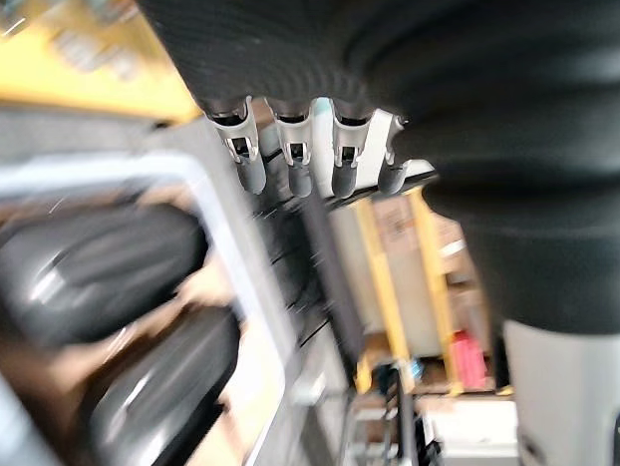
- distance from camera to the point at (285, 117)?
A) 0.07 meters
B) 0.13 meters
- B
- Depth to the point at (586, 86), please.
A) 0.09 meters
B) 0.04 meters
- B
- Am I right that the point at (155, 351) is closer to the camera than the point at (248, 154), or not?
A) Yes
B) No
- B
- Depth estimate for the point at (323, 59), please.
A) 0.14 meters
B) 0.07 meters
- B
- Given 0.03 meters, is the point at (320, 83) nearer the camera than that?
A) No
B) Yes
- A
- i need the depth for the point at (161, 414)
A) 0.12 meters
B) 0.32 meters
C) 0.07 meters
D) 0.20 meters
- B
- Find the real distance, not the image one, between the point at (248, 154) and the point at (155, 351).
A) 0.29 meters
B) 0.15 meters
C) 0.56 meters
D) 1.08 meters
- A
- What's the length of the vector from the point at (161, 414) to the point at (285, 117)?
A) 0.34 meters
B) 0.18 meters
- A
